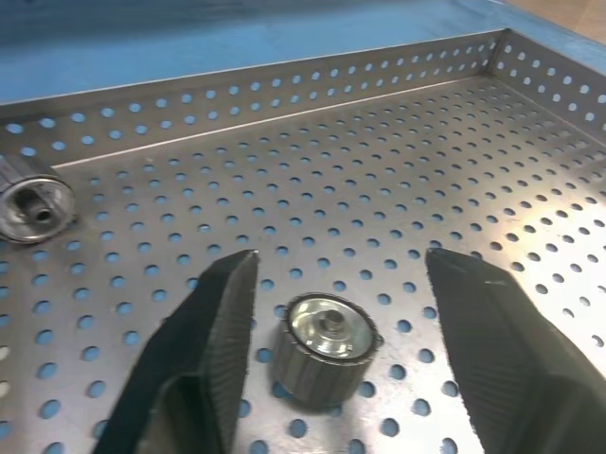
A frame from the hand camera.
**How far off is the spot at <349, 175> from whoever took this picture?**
It's about 22.3 centimeters away.

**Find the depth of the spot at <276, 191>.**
Roughly 20.8 centimeters.

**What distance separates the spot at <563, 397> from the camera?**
The spot at <563, 397> sits about 6.0 centimeters away.

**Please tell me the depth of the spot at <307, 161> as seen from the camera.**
Looks like 23.0 centimeters.

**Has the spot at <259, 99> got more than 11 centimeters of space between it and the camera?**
yes

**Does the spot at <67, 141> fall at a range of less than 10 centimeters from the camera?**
no

